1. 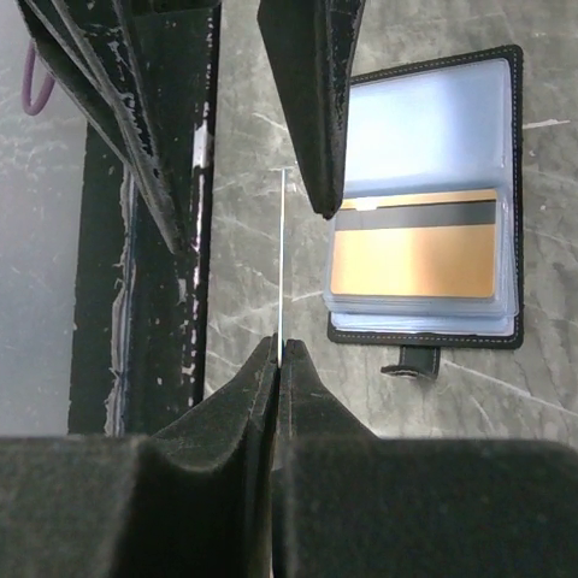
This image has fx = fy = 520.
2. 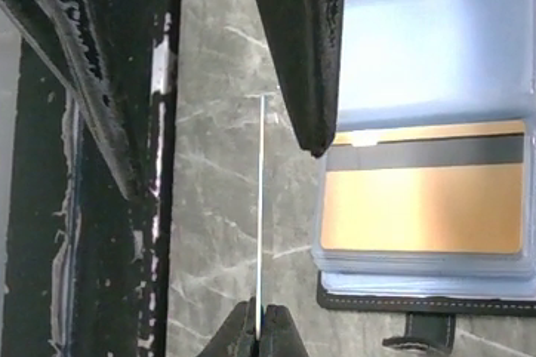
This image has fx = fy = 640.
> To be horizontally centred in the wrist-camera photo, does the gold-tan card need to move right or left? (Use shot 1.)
left
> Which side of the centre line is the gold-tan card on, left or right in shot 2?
right
